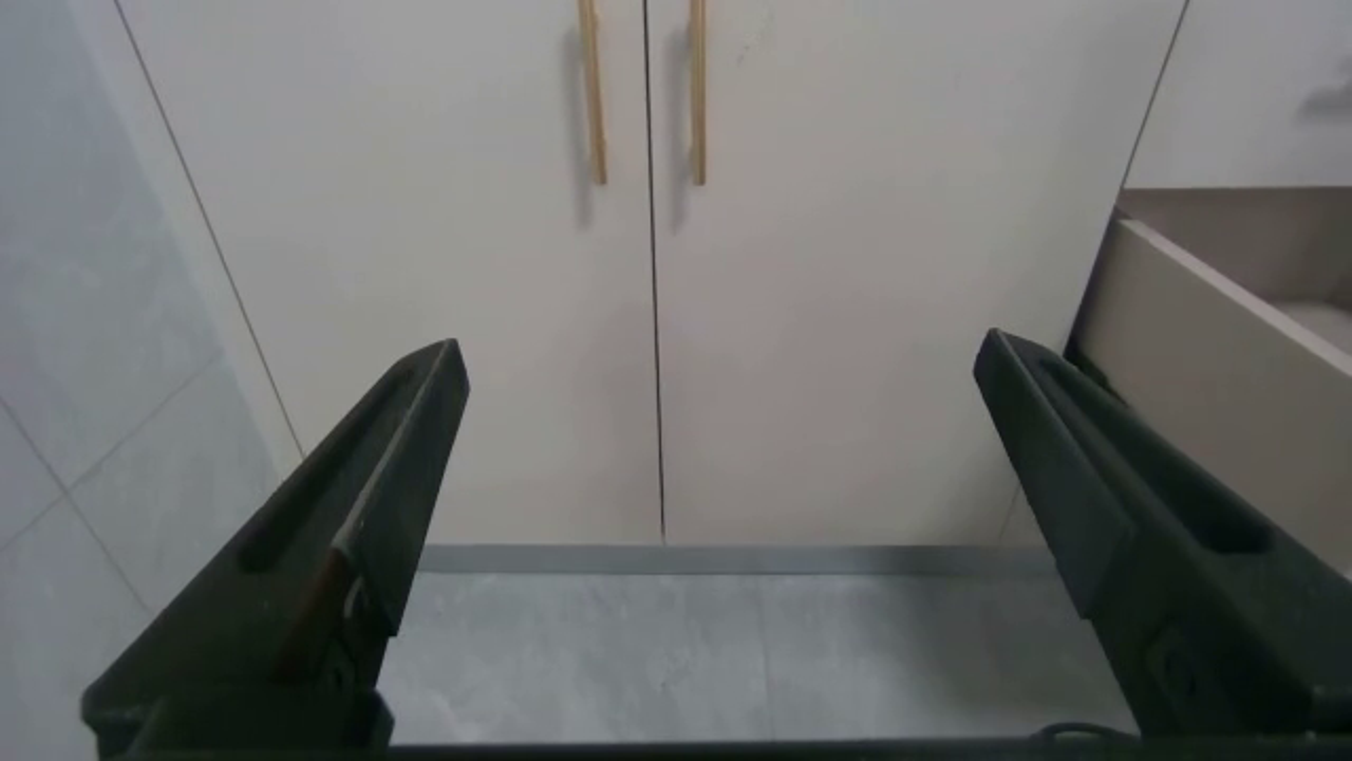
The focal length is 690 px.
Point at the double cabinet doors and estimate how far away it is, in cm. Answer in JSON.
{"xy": [846, 252], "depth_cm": 58.7}
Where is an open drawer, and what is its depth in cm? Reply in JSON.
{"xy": [1226, 318], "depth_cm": 47.7}
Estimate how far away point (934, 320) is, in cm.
62.6
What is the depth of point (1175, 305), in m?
0.523
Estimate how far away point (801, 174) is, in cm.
54.8
